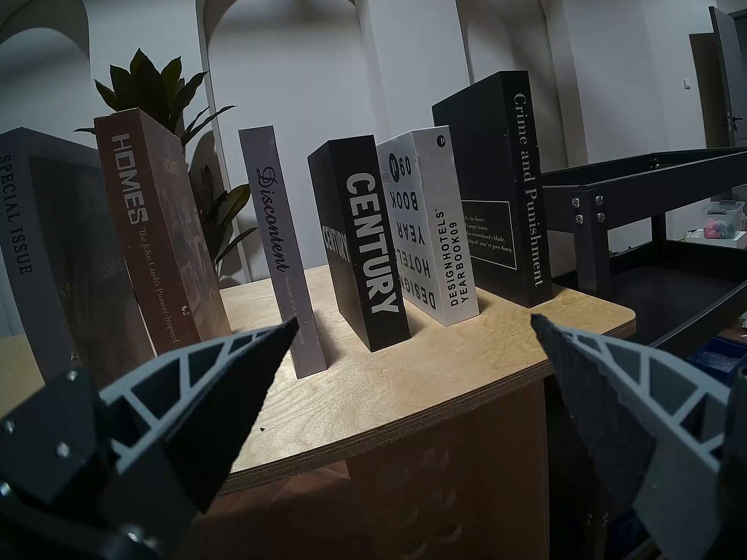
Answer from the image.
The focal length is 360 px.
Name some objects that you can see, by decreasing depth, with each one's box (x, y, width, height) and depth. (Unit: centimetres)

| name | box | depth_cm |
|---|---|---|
| green potted plant | [95, 49, 161, 222] | 115.7 |
| black book | [433, 71, 120, 236] | 40.7 |
| white book | [377, 126, 102, 200] | 38.4 |
| black book | [308, 135, 102, 216] | 35.0 |
| large gray book | [239, 126, 88, 252] | 32.1 |
| brown book | [95, 109, 136, 244] | 28.0 |

